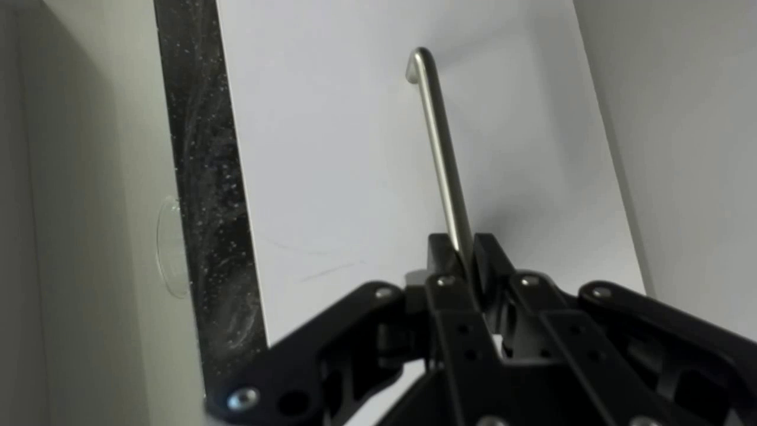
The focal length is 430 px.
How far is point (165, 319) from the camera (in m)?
0.801
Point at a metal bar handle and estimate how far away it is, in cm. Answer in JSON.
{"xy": [421, 74], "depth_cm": 17.2}
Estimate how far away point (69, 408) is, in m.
0.776
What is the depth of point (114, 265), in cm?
81.3
